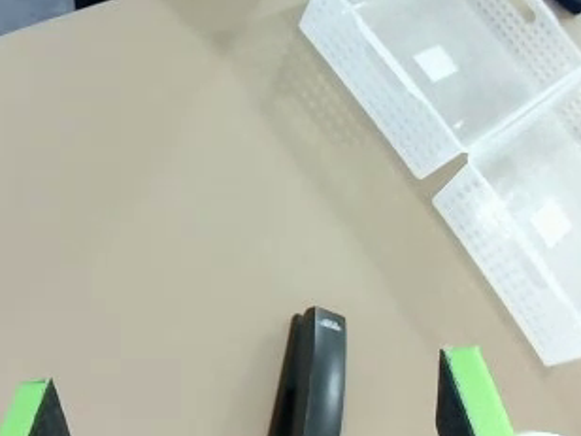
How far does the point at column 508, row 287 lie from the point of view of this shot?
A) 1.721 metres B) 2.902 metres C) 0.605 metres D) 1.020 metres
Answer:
C
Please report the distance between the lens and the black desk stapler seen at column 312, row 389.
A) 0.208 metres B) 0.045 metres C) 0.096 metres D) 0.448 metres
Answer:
D
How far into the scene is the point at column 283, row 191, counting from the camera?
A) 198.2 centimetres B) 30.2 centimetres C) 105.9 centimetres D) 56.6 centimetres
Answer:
D
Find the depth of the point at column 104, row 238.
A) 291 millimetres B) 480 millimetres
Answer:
B
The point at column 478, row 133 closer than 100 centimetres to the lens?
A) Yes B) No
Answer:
A
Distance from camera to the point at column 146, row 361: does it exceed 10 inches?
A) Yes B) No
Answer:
A
